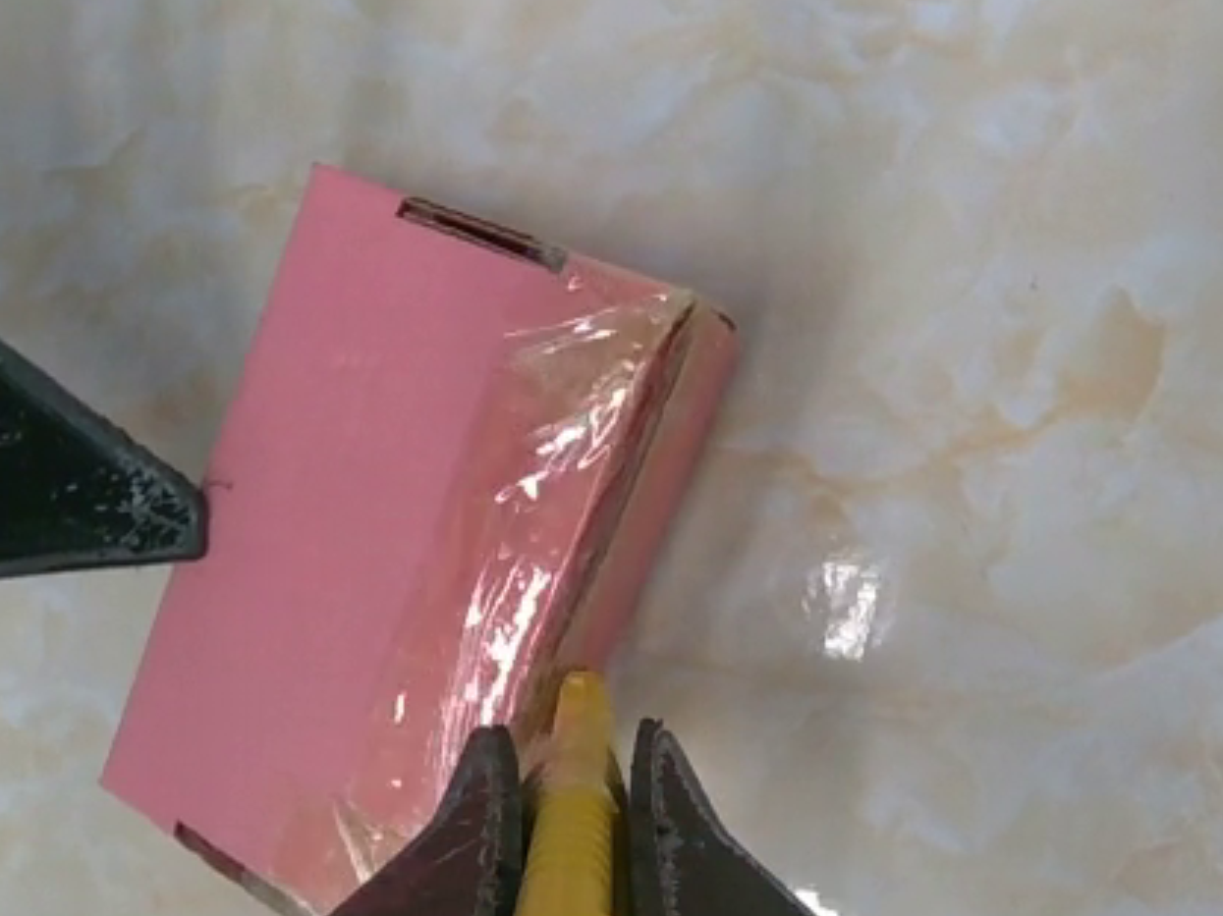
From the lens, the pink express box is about 191 millimetres away.
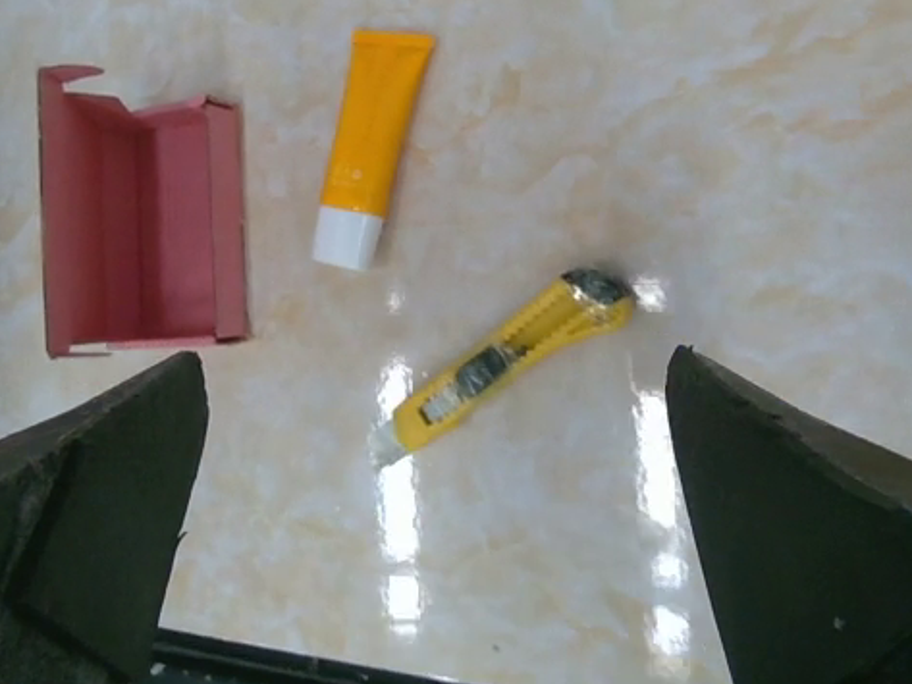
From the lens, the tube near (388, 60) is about 366 millimetres away.
